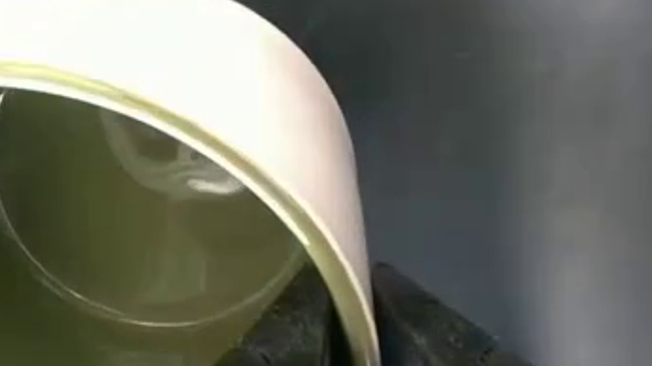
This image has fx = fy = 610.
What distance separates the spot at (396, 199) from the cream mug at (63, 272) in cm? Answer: About 12.3 centimeters.
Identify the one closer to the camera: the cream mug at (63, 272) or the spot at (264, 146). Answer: Pretty sure it's the spot at (264, 146).
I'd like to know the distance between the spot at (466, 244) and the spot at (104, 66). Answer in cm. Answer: Approximately 18.1 centimeters.
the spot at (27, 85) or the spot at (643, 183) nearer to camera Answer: The spot at (27, 85) is nearer the lens.
